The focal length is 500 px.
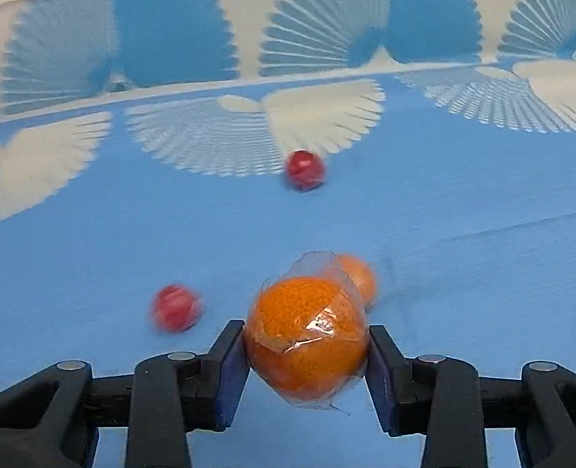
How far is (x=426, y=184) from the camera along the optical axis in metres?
0.41

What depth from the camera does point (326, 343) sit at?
0.392 ft

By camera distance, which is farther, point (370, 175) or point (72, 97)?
point (72, 97)

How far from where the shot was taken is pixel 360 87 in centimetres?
52.9

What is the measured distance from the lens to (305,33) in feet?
1.72

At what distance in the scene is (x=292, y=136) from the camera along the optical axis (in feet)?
1.55

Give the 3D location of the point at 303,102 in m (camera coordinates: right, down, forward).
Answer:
(0.016, -0.137, 0.514)

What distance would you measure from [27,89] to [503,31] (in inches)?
22.53

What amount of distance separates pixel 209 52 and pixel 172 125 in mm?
92

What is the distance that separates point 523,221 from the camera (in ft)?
1.20

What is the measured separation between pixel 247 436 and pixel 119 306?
13.7cm

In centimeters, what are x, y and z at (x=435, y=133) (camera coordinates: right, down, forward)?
(14.0, -9.6, 45.9)

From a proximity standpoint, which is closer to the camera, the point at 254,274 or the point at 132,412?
the point at 132,412

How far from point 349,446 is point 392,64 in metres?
0.45

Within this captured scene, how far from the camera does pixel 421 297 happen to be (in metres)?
0.32

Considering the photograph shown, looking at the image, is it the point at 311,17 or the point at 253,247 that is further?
the point at 311,17

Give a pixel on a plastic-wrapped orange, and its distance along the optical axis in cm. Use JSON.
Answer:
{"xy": [306, 339], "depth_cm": 11.9}

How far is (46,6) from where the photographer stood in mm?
454
